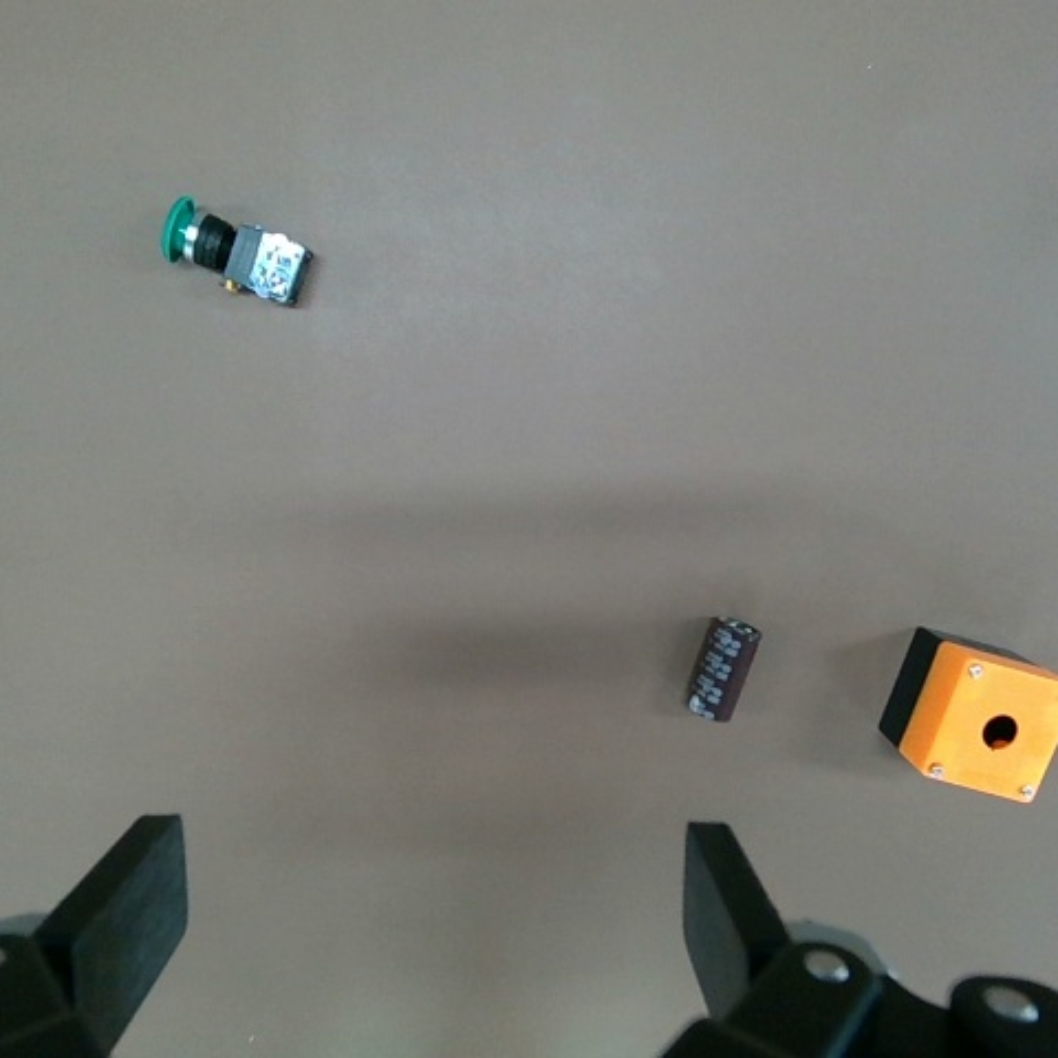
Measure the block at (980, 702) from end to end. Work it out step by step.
True span ≈ 8.7 cm
Endpoints: (950, 780), (1002, 649)
Span in the image = √((1002 − 950)² + (780 − 649)²) = 141 px
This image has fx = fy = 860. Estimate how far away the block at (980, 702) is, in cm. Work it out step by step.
Depth = focal length × true span ÷ span in the image = 860 × 8.7 ÷ 141 = 53.1 cm
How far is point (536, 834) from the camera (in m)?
0.59
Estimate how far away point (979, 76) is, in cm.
49.0
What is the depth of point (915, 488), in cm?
53.9
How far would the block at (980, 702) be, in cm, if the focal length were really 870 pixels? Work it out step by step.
Depth = focal length × true span ÷ span in the image = 870 × 8.7 ÷ 141 = 53.7 cm
